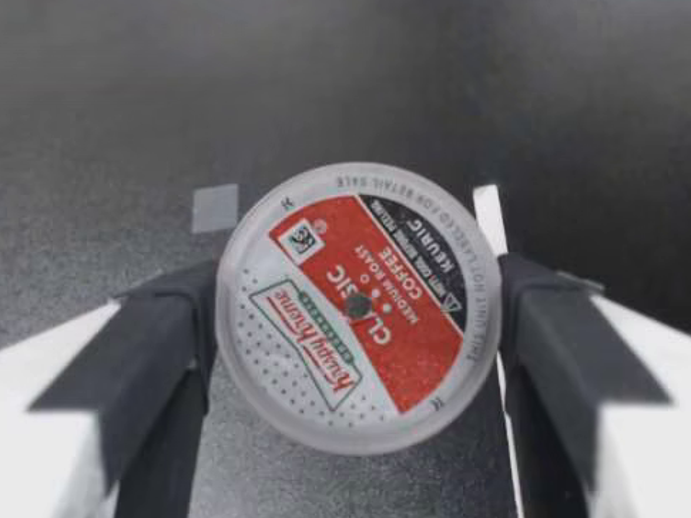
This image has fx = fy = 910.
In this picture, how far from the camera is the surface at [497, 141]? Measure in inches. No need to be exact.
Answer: Roughly 14 in.
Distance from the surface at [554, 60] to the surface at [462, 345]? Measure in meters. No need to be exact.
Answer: That's roughly 0.27 m.
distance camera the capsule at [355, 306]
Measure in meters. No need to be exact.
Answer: Around 0.12 m.
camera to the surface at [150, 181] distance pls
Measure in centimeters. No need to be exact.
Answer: I'd say 37 cm.
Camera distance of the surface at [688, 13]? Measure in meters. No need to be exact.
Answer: About 0.36 m from the camera.
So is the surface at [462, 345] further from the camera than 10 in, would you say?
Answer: No
